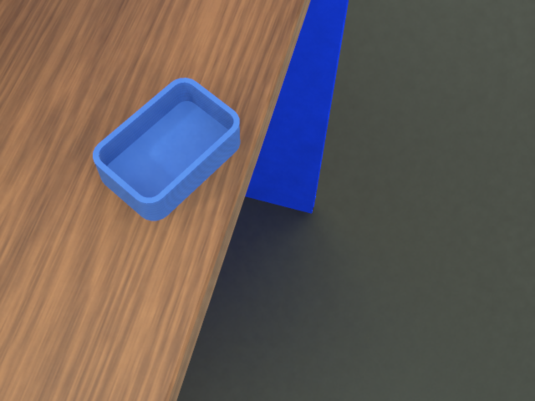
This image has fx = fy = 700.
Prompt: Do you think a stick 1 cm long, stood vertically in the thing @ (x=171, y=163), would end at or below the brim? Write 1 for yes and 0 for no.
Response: 1

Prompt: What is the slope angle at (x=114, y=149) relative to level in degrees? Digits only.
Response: 90

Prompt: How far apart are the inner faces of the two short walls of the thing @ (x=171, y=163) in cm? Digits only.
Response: 8

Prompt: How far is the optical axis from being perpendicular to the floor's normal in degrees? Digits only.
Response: 63

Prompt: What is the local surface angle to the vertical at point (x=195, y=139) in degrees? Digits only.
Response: 90

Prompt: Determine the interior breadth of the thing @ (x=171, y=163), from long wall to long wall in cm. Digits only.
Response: 5

